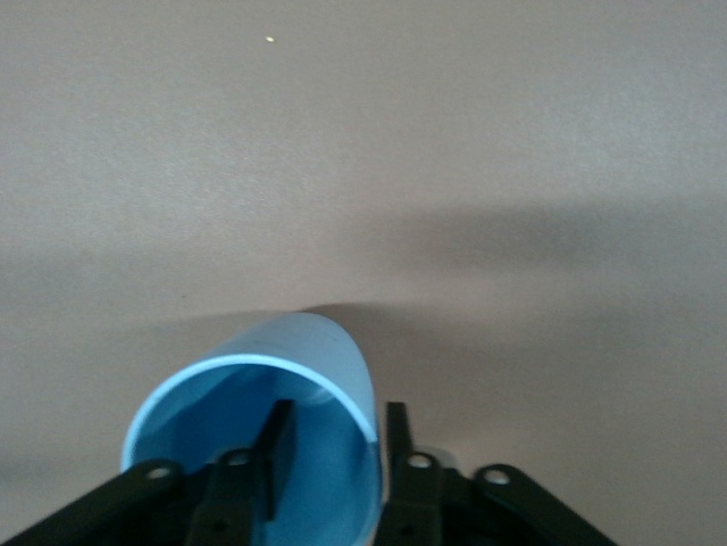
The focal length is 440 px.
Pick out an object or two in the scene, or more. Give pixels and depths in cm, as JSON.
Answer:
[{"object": "light-blue cup", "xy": [304, 362], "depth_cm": 13.7}]

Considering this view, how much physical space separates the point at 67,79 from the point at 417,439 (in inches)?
9.98

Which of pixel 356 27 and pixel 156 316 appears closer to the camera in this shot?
pixel 356 27

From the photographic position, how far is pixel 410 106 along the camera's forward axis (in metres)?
0.21

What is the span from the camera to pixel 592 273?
0.734ft

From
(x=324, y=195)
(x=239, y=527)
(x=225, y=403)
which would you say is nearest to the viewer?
(x=239, y=527)

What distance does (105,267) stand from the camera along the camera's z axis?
0.740ft

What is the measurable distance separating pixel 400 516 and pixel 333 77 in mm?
189

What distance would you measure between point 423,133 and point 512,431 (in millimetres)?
163

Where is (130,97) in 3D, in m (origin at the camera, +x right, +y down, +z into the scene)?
(-0.115, -0.088, 0.213)

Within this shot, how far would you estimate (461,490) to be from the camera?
0.11 meters

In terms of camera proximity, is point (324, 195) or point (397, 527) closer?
point (397, 527)

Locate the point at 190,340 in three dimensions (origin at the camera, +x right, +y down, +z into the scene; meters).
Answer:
(-0.093, 0.033, 0.231)

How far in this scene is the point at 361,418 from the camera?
0.13 meters

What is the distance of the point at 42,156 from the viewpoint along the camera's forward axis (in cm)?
21.7

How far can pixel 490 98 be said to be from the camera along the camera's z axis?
0.21 meters

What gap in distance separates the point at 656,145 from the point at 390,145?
130 mm

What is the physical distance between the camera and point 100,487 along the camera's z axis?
0.350 feet
